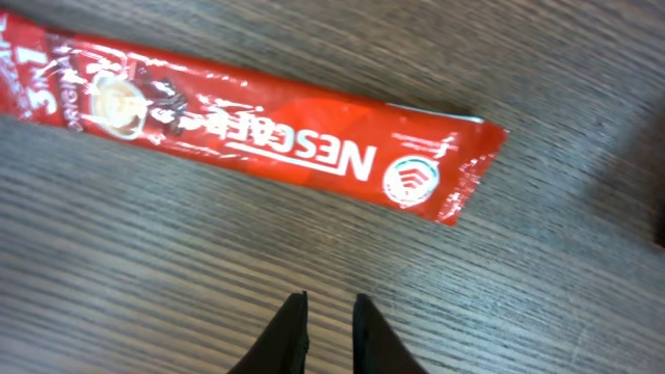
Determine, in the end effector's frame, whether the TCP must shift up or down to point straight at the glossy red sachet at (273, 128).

Up

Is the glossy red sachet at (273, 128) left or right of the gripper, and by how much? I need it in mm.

Left: 16 mm

